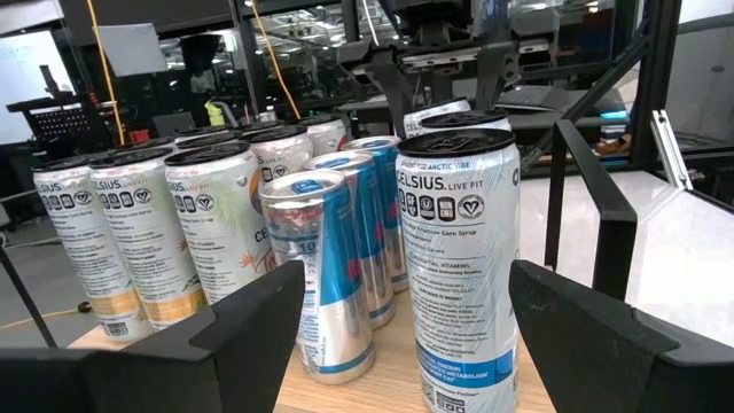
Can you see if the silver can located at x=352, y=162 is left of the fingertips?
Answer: yes
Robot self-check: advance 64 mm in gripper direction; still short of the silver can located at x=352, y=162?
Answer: yes
